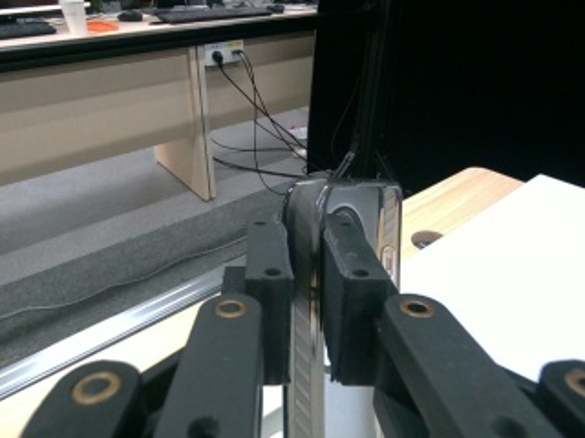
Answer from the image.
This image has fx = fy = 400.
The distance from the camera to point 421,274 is 0.43 m.
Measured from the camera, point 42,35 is 1.21 m away.
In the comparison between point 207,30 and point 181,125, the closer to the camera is point 207,30.
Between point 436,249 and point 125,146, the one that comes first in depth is point 436,249.
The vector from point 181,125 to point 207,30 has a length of 0.62 m.
